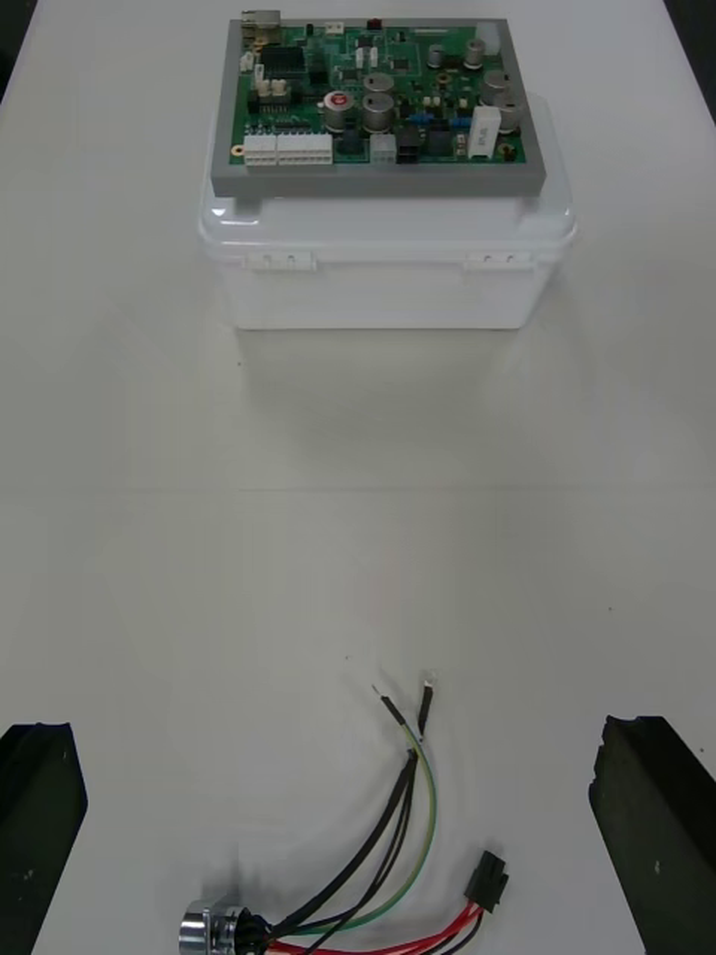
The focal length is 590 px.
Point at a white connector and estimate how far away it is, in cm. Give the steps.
Location: (287, 146)
Edge pixels: (278, 149), (331, 149)
Span in the image = 331 - 278 = 53 px
Real span ~ 3.1 cm
Depth = focal length * real span / span in the image = 590 * 3.1 / 53 = 34.5 cm
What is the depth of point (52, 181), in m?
0.540
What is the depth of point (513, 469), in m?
0.421
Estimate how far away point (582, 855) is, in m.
0.321
